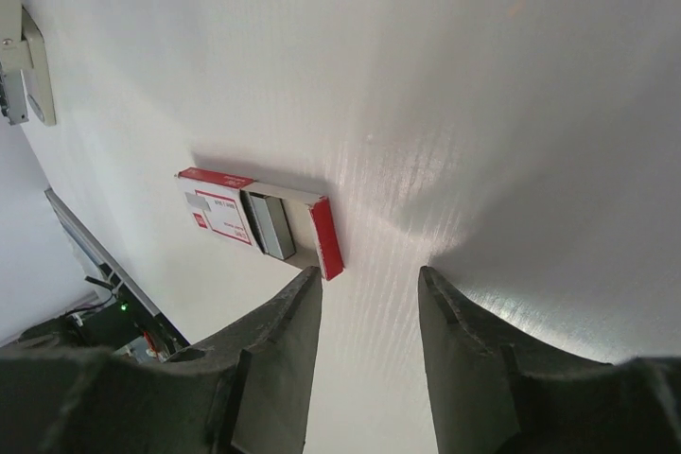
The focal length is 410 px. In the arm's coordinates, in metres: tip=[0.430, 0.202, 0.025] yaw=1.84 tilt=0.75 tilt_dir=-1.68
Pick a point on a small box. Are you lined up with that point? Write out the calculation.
Small box: at (218, 193)
Going straight down, the gripper lands at: (392, 256)
Offset right in the picture: about -0.101 m
Offset up in the picture: about -0.006 m (as if seen from straight overhead; perspective puts the point's pixel above the landing spot)
Picture right, in the arm's axes = (cos(yaw), sin(yaw)) = (cos(1.84), sin(1.84)) = (-0.266, 0.964)
Picture up, in the arm's axes = (-sin(yaw), cos(yaw)) = (-0.964, -0.266)
Move = offset right * picture right + offset up * picture up = -0.101 * (-0.266, 0.964) + (-0.006) * (-0.964, -0.266) = (0.033, -0.096) m
Target = tip + move = (0.430, 0.202) + (0.033, -0.096) = (0.463, 0.106) m
Distance to move = sqrt(0.033^2 + (-0.096)^2) = 0.102 m
Lined up (within 0.02 m)? 0.102 >= 0.02, so no
